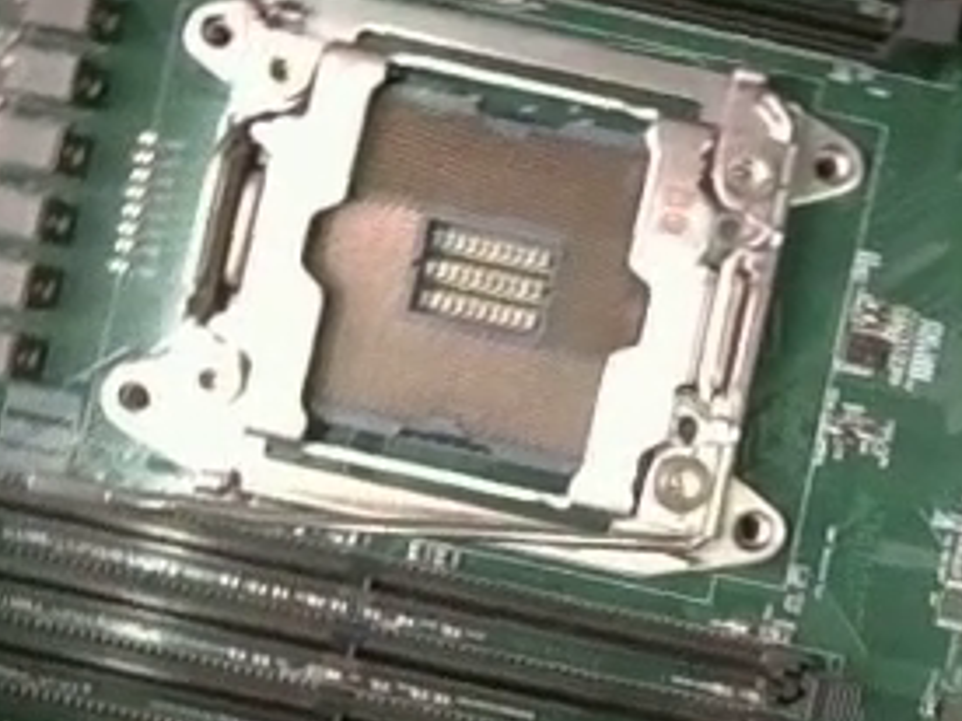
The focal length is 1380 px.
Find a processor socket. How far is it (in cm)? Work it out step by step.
Position in the image: (491, 239)
Opposite edges: (198, 230), (757, 342)
Size in pixels = √((757 − 198)² + (342 − 230)²) = 570 px
Real size ≈ 8.3 cm
Distance = focal length × real size ÷ size in pixels = 1380 × 8.3 ÷ 570 = 20.1 cm
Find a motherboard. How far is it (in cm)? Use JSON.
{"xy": [334, 285], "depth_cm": 20.3}
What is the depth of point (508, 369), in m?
0.204
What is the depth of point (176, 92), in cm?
20.6
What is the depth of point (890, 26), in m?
0.202
